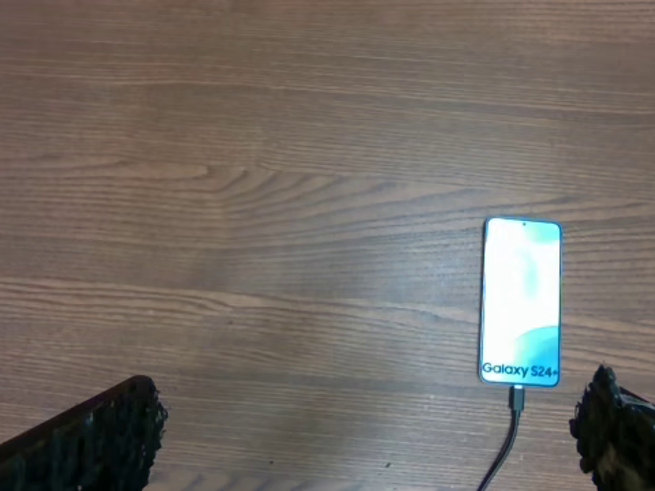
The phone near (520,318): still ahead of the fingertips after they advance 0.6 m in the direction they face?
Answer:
Nope
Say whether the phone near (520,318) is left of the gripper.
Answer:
Nope
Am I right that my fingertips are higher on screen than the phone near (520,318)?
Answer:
Nope
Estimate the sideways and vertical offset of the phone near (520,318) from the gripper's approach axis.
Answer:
Right by 0.135 m, then down by 0.174 m
